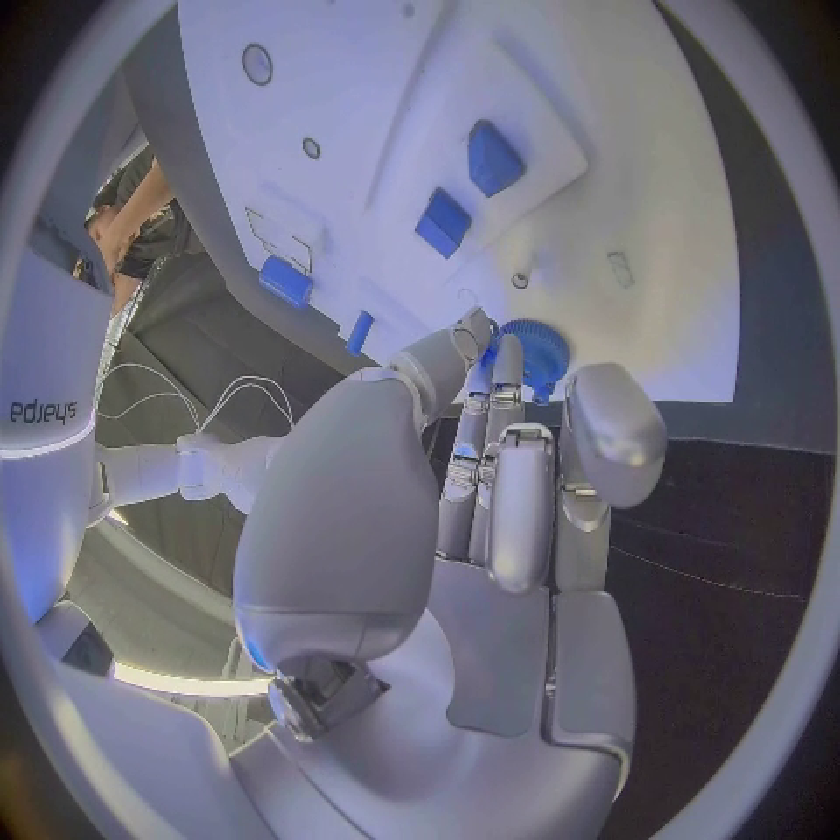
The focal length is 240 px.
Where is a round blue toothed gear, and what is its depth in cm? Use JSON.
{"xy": [546, 354], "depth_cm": 15.4}
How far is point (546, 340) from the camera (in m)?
0.15
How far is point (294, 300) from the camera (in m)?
0.24
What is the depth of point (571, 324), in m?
0.14
